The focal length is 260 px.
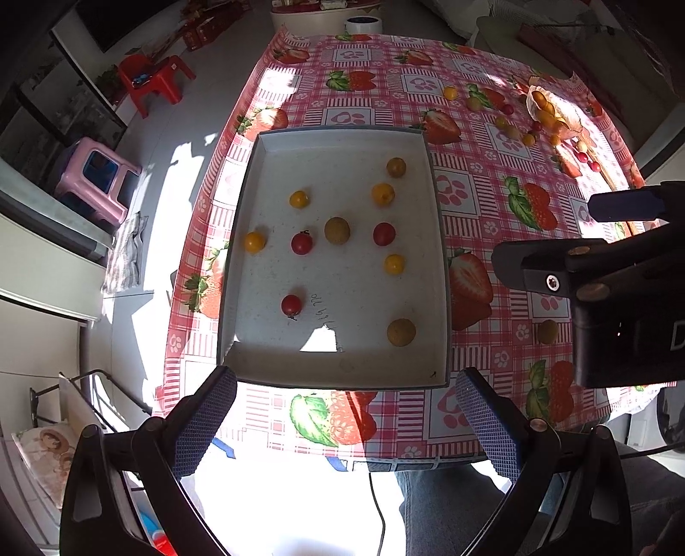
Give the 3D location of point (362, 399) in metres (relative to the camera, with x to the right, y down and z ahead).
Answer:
(0.017, 0.103, 0.238)

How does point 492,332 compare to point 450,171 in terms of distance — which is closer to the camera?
point 492,332

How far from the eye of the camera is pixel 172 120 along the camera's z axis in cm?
114.9

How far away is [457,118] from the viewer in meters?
0.317

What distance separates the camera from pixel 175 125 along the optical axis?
112.6 centimetres

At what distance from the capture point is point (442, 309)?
231mm

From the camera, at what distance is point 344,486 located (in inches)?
26.07

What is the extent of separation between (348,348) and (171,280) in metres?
0.936

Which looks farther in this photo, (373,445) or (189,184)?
(189,184)

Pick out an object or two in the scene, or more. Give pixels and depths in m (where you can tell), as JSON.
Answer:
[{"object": "torn wrapper", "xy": [552, 111]}, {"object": "white bucket", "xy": [363, 23]}, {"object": "white tray", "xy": [342, 367], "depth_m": 0.241}, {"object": "pink stool", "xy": [96, 180]}, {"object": "red chair", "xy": [154, 77]}]

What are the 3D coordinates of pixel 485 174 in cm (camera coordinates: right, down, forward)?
(18.6, -15.6, 29.0)

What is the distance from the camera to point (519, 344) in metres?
0.240

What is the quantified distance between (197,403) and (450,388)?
0.756ft

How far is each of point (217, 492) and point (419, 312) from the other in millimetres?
964

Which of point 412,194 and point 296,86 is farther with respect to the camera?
point 296,86

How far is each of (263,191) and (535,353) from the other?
14.59 inches

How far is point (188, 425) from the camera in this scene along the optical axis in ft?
0.218

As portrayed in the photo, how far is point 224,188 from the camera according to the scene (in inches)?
10.97
